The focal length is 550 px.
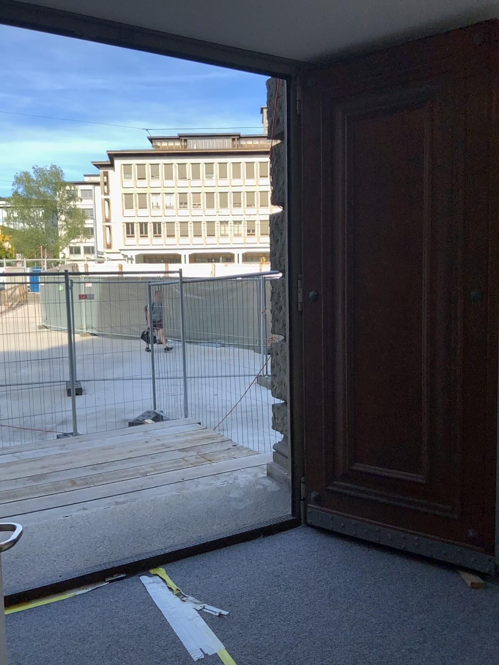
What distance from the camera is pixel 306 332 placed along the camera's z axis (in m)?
3.50

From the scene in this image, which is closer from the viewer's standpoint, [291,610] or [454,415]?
[291,610]

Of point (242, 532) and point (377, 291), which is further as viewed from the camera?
point (242, 532)

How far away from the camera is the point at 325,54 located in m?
3.25

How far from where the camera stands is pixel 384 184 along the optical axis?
312 cm

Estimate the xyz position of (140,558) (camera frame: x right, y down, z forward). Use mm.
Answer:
(-617, 1332, 3166)

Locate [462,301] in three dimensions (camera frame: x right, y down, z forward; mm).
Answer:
(1126, -126, 2918)

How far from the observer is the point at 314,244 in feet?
11.2

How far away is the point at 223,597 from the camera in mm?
2787

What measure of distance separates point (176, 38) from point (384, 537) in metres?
3.02

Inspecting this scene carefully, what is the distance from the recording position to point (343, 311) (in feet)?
10.9

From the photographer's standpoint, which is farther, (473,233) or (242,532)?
(242,532)

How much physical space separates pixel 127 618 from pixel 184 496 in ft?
4.68

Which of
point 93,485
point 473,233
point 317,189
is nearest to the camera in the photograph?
point 473,233

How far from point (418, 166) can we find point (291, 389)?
1544 millimetres

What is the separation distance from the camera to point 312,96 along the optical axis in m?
3.38

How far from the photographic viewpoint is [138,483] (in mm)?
4426

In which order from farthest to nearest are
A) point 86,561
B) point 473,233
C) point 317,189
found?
point 317,189
point 86,561
point 473,233

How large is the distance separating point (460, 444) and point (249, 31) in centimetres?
242

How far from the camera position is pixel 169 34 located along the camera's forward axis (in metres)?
2.88

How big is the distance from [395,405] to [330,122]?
1.71 m

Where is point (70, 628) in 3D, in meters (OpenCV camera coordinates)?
(-0.82, 1.40, 2.57)

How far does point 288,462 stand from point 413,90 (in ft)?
7.70
